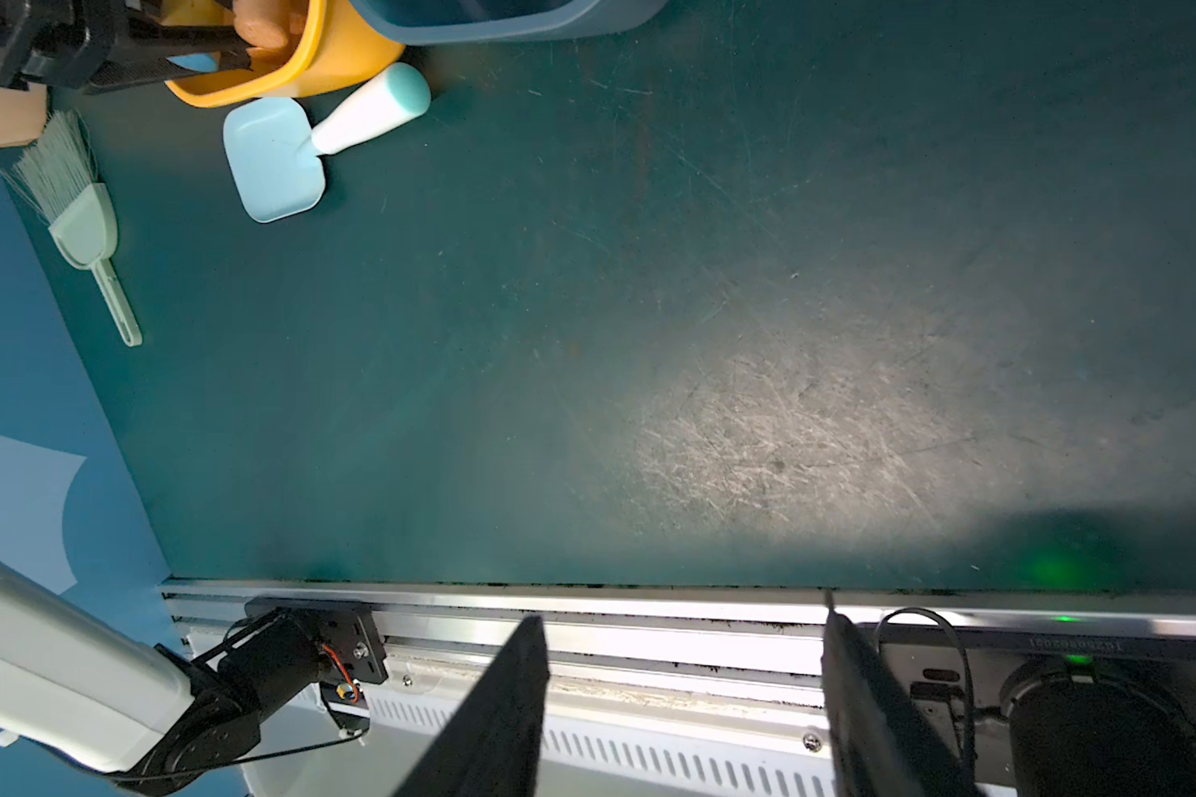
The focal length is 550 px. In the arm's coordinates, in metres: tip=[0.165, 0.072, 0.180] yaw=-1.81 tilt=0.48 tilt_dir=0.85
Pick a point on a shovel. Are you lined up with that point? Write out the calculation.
Shovel: at (276, 150)
Where the gripper would land: (848, 375)
Offset right in the image: about -0.379 m
Offset up in the image: about 0.102 m
Image right, in the arm's axes = (cos(yaw), sin(yaw)) = (cos(-1.81), sin(-1.81)) = (-0.237, -0.972)
Image up, in the arm's axes = (-sin(yaw), cos(yaw)) = (0.972, -0.237)
Move = offset right * image right + offset up * image up = -0.379 * (-0.237, -0.972) + 0.102 * (0.972, -0.237) = (0.189, 0.344) m
Goal = tip + move = (0.165, 0.072) + (0.189, 0.344) = (0.354, 0.416) m
Distance to move = sqrt(0.189^2 + 0.344^2) = 0.393 m
Lined up (within 0.02 m)? 0.393 >= 0.02, so no
